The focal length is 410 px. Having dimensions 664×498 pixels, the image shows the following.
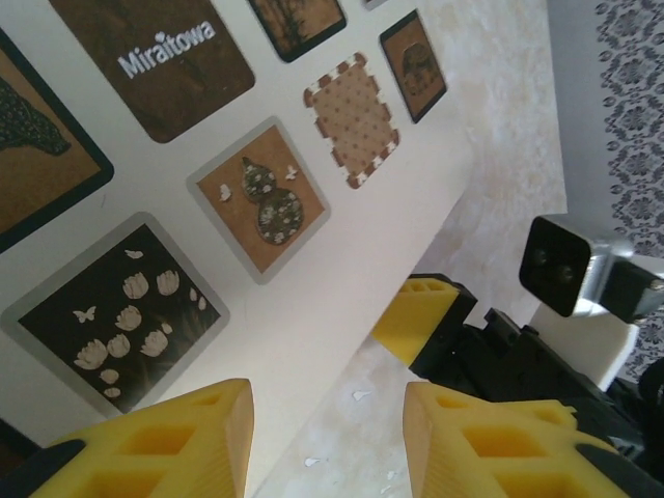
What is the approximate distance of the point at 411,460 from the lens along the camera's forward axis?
0.288ft

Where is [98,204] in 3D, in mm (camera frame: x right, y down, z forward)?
(-52, -11, 93)

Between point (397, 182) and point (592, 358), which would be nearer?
point (397, 182)

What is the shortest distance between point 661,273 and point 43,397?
222 millimetres

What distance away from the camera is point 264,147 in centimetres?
12.4

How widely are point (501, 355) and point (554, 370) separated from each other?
0.04 m

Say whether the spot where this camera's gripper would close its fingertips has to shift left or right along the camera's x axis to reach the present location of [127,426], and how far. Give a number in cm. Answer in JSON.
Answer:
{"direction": "left", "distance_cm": 3.4}

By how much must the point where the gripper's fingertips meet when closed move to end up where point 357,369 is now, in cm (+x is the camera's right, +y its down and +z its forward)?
(2.1, 4.4, 17.8)

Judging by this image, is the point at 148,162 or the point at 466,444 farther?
the point at 148,162

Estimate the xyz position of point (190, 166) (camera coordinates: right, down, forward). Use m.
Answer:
(-0.036, -0.023, 0.108)

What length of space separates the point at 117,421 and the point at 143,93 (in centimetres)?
7.5

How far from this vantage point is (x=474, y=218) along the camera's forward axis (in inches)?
15.00

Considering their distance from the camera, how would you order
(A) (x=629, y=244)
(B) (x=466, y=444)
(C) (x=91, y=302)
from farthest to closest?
(A) (x=629, y=244) > (C) (x=91, y=302) > (B) (x=466, y=444)

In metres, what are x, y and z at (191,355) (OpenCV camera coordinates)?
(-0.036, 0.027, 0.108)

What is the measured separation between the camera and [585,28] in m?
0.55

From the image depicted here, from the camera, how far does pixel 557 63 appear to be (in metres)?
0.57

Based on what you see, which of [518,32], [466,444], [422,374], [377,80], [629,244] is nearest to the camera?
[466,444]

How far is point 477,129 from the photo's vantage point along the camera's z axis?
388 mm

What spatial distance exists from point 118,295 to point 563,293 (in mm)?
189

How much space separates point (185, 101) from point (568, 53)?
0.64 meters

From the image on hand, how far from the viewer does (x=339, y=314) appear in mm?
145

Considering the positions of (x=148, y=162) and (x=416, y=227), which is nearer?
(x=148, y=162)

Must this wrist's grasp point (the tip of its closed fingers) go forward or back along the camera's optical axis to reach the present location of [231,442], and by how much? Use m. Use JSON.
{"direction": "back", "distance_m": 0.019}

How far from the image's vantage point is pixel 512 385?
0.696ft

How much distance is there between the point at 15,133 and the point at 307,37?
91mm

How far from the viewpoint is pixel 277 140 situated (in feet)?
0.42

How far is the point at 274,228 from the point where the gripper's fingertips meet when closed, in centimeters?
5.5
